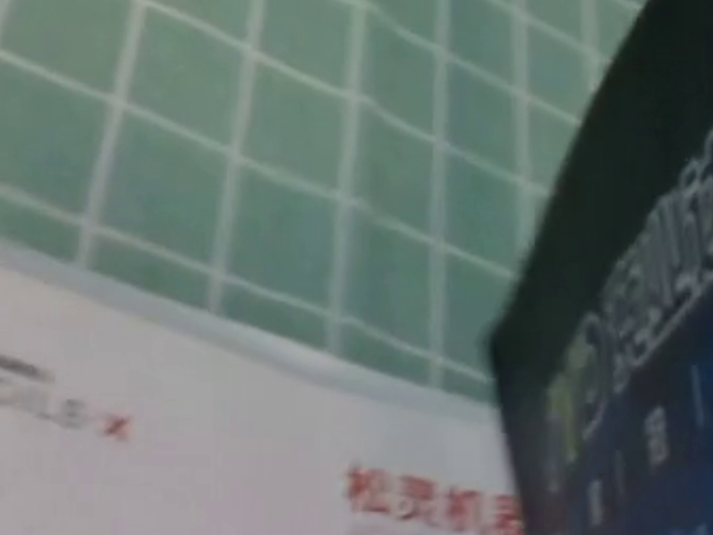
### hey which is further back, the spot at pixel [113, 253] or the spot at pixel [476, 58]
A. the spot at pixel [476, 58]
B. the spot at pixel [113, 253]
A

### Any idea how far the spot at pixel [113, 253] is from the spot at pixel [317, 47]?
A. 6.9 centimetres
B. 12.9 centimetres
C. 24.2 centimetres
B

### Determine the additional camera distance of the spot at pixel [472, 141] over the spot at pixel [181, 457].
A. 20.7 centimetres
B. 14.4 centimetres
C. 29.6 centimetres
B

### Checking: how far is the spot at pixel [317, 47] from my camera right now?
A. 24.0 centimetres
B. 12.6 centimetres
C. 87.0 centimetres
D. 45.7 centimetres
D

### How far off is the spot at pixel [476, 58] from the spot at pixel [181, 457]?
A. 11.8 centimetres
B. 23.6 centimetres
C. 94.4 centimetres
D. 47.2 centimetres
B

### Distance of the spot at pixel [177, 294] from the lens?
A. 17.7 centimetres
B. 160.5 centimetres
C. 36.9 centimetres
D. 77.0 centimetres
C

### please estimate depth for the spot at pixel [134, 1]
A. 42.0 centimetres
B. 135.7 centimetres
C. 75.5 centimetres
A

